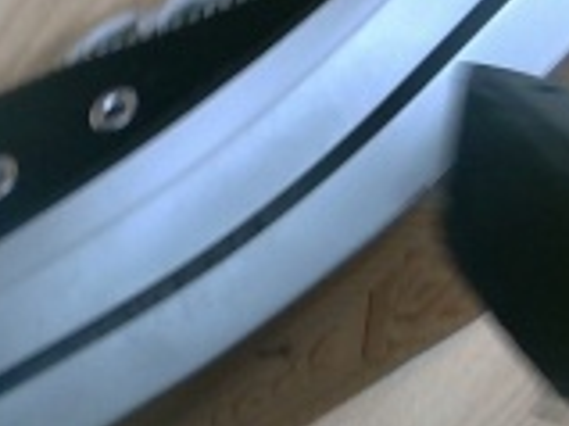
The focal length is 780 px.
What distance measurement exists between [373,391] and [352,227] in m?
0.094

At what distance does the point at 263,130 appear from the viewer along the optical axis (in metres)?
0.112

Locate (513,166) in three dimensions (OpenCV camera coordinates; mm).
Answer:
(25, -5, 92)

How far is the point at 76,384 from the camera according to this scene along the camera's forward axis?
10.2cm

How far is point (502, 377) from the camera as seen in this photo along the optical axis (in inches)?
8.11

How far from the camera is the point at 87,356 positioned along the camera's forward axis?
10.3cm

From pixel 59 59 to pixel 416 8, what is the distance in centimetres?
8.2

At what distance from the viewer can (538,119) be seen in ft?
0.296

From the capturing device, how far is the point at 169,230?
0.107 m

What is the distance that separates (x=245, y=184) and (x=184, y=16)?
0.217 feet

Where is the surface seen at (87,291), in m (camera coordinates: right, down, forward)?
(-0.027, 0.011, 0.103)

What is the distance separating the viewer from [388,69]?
0.116m

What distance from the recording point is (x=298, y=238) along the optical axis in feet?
0.361

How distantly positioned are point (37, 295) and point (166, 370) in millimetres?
20

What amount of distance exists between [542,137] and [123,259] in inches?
2.11

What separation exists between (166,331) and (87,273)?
0.043 ft

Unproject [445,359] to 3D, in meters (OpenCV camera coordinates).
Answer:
(0.037, 0.035, 0.201)

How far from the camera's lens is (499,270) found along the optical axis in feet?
0.317
